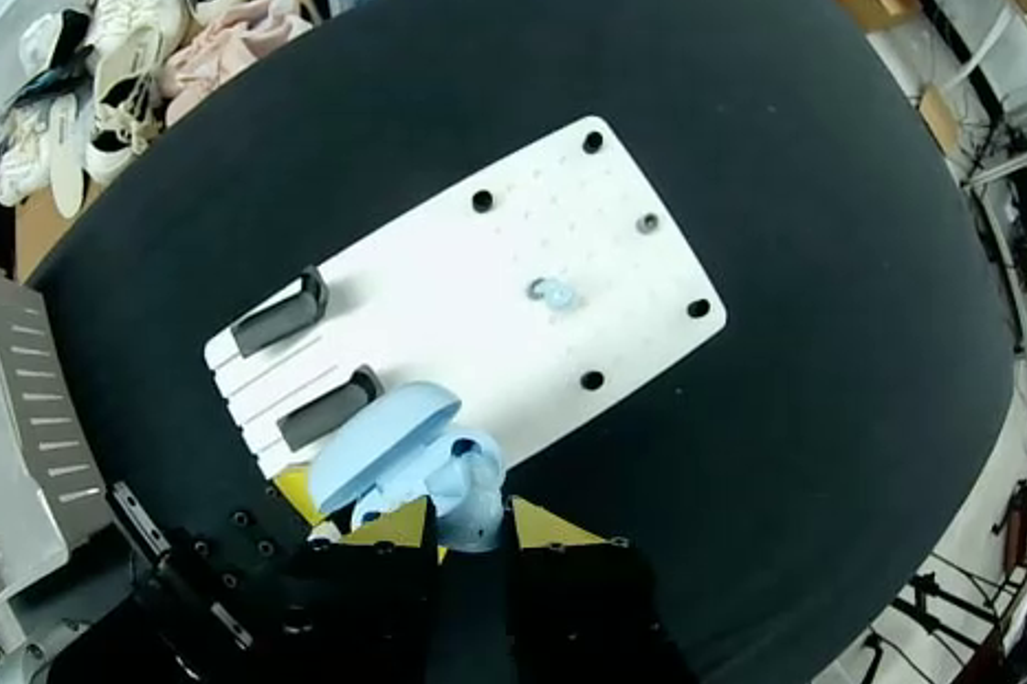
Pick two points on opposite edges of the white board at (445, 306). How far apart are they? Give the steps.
Physical size ≈ 16.0 cm
Endpoints: (394, 220), (534, 454)
Size in the image = √((534 - 394)² + (454 - 220)²) = 273 px
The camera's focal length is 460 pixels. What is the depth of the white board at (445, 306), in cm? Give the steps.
Depth = focal length · physical size / size in the image = 460 · 16.0 / 273 = 27.0 cm
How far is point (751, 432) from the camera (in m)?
0.263
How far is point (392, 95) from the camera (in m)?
0.285
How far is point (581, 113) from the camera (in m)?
0.281
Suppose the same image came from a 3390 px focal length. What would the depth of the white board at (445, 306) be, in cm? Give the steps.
Depth = focal length · physical size / size in the image = 3390 · 16.0 / 273 = 198.7 cm
